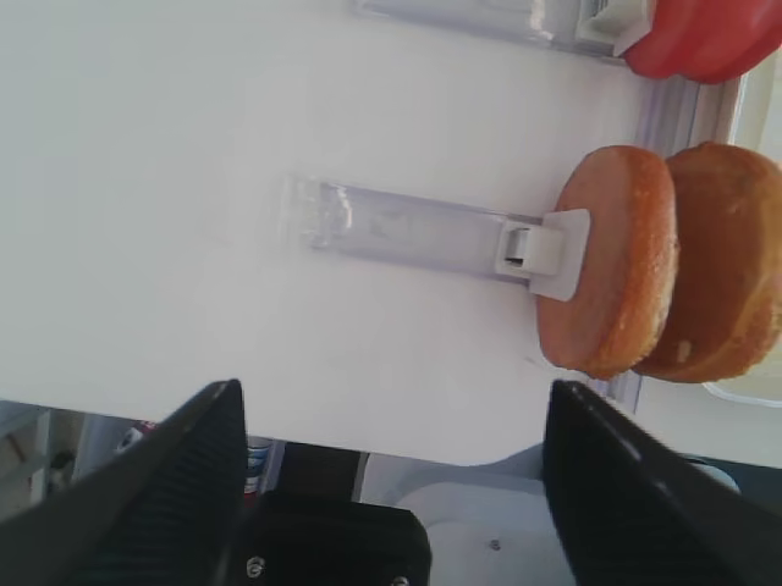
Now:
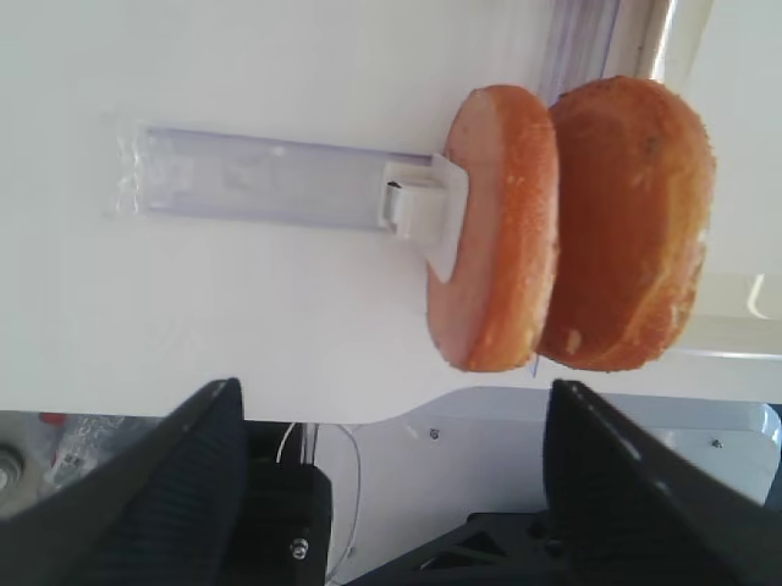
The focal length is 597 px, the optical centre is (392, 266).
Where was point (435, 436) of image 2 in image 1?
[497, 547]
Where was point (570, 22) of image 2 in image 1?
[652, 122]
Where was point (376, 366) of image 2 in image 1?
[483, 406]
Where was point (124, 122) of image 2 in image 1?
[302, 178]
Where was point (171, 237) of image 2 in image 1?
[323, 273]
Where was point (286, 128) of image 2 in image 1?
[425, 190]
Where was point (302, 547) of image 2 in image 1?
[403, 584]
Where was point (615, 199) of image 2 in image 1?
[714, 227]
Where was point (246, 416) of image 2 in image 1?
[362, 446]
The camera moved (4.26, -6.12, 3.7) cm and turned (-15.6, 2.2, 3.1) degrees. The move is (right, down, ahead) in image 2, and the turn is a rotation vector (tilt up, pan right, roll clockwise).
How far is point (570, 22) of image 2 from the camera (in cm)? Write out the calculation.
Match in image 1: (652, 122)
Lens distortion: small
Corrected for the turn = (652, 122) rotated by (15.6, -2.2, -3.1) degrees = (640, -78)
Shift in y = -78 − 22 = -100 px
Pixels from centre = -78 − 266 = -344 px
Depth = (focal length × move down − pixels from centre × move ahead) / shift = (597 × (-6.12) − (-344) × 3.7) / (-100) = (-3653.64 − (-1272.8)) / (-100) = -2380.84 / (-100) = 23.8 cm
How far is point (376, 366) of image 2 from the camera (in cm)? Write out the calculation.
Match in image 1: (483, 406)
Lens distortion: small
Corrected for the turn = (483, 406) rotated by (15.6, -2.2, -3.1) degrees = (460, 236)
Shift in y = 236 − 366 = -130 px
Pixels from centre = 236 − 266 = -30 px
Depth = (focal length × move down − pixels from centre × move ahead) / shift = (597 × (-6.12) − (-30) × 3.7) / (-130) = (-3653.64 − (-111)) / (-130) = -3542.64 / (-130) = 27.3 cm
